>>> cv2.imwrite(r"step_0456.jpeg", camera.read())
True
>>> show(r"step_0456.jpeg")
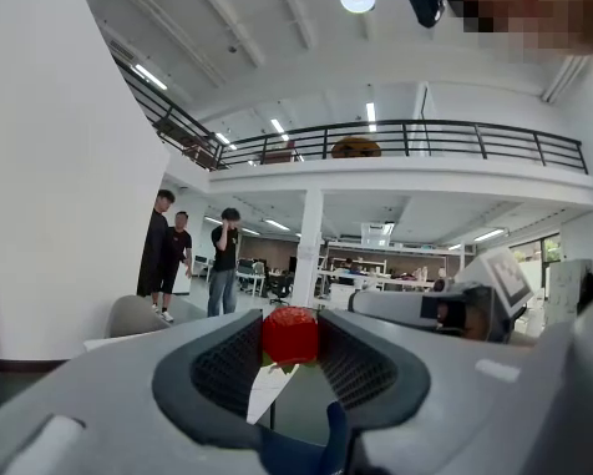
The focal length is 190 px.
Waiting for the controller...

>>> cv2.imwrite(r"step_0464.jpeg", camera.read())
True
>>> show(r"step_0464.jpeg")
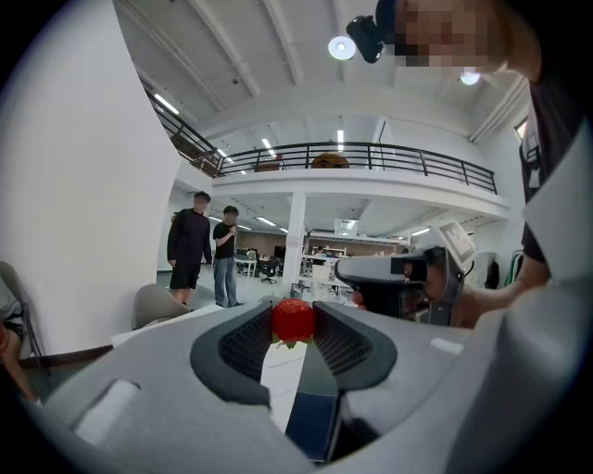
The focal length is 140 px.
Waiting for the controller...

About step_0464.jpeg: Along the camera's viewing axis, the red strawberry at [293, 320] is 0.10 m out.
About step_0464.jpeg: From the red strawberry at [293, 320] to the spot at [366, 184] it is 2.80 m.
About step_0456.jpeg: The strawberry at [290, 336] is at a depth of 0.11 m.
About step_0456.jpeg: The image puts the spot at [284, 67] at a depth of 3.60 m.
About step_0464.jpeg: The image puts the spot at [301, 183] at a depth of 2.66 m.
